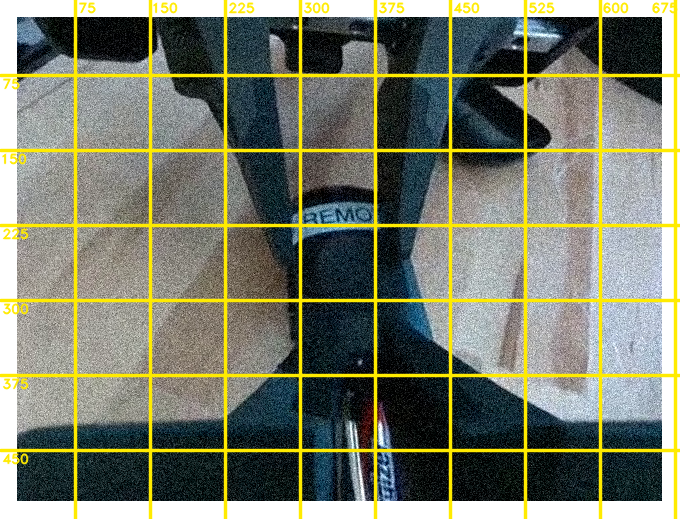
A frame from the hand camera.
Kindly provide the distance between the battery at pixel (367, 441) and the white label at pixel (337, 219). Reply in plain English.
70mm
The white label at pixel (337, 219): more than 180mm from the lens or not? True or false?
false
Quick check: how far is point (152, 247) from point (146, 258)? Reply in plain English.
About 5mm.
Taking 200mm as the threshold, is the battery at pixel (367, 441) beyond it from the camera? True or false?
false
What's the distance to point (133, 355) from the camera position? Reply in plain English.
The depth is 131mm.
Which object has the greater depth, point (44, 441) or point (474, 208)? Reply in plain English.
Point (474, 208) sits farther back.
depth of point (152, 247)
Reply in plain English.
Roughly 154mm from the viewpoint.
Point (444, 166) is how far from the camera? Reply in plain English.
I'd say 192mm.
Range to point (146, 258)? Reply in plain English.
The depth is 151mm.
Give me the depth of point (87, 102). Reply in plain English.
Approximately 198mm.
